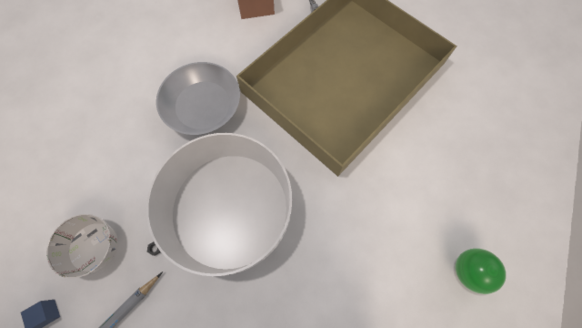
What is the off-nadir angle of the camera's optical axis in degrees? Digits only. 19
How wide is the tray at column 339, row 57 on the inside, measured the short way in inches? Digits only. 6.4
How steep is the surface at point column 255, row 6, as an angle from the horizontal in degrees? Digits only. 90
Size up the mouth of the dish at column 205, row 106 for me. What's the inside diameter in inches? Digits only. 3.8
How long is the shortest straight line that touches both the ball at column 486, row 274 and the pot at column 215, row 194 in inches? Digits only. 6.8
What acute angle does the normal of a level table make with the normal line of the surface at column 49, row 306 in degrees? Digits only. 90
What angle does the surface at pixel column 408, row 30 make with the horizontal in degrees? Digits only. 90
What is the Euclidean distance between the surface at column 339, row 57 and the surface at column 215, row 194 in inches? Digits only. 9.5
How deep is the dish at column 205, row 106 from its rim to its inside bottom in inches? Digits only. 0.7
